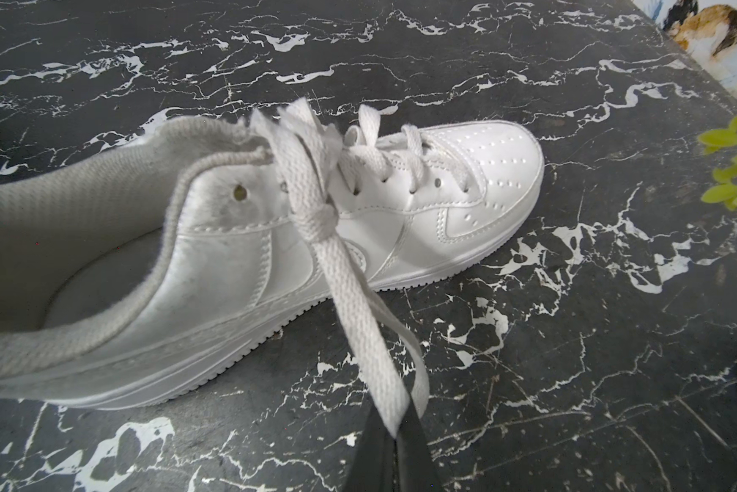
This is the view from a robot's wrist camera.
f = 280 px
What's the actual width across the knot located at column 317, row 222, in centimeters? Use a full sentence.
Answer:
The real-world width of the knot located at column 317, row 222 is close to 1.3 cm.
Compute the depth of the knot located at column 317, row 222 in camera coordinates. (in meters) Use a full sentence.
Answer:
Looking through the camera, the knot located at column 317, row 222 is about 0.086 m away.
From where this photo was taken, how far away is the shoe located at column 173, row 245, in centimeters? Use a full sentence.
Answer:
The shoe located at column 173, row 245 has a depth from the camera of 8.2 cm.
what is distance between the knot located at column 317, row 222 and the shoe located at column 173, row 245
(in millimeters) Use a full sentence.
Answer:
The segment joining the knot located at column 317, row 222 and the shoe located at column 173, row 245 has a length of 41 mm.
